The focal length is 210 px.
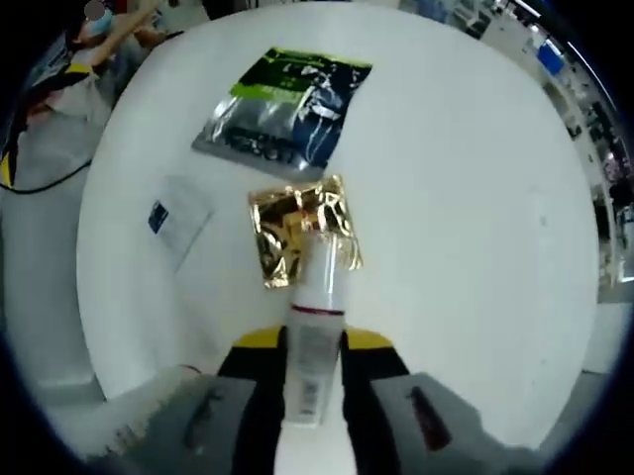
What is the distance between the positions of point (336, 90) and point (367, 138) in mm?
56

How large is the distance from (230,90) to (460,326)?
28.9 centimetres

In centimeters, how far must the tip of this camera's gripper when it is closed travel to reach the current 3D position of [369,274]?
3.8

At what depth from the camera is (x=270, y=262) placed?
129mm

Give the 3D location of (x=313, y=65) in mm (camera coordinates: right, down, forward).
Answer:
(-2, -169, 155)

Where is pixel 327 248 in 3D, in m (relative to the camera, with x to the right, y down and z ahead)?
(0.006, 0.007, 0.105)

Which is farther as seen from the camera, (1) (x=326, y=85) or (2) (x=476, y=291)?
(1) (x=326, y=85)

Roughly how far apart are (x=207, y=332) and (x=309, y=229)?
0.10 m

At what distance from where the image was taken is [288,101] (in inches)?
5.78

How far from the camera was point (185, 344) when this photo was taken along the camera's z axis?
0.12 metres

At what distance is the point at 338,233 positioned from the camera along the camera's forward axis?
5.18 inches

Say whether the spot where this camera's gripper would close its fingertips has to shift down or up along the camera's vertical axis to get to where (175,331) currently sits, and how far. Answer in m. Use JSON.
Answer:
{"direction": "down", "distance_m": 0.018}

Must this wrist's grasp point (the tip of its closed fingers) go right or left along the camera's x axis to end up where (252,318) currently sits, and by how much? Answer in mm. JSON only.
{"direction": "left", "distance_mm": 53}

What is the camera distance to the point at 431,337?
120 mm

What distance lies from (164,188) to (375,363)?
19.1cm

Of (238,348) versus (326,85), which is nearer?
(238,348)

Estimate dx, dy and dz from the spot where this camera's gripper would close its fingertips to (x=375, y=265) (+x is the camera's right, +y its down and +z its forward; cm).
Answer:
(2.8, -3.6, 0.1)

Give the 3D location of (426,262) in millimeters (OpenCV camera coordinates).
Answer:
(77, 19, 129)

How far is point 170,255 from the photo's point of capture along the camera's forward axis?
13.1 cm

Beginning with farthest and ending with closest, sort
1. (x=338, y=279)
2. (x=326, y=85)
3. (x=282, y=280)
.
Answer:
1. (x=326, y=85)
2. (x=282, y=280)
3. (x=338, y=279)

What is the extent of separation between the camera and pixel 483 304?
0.402ft

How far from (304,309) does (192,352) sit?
0.10 meters

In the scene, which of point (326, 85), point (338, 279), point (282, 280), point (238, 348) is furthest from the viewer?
point (326, 85)

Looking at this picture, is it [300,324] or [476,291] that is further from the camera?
[476,291]

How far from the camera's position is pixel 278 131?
14.3 centimetres

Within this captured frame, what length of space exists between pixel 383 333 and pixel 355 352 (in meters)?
0.05

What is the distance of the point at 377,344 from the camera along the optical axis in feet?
0.27
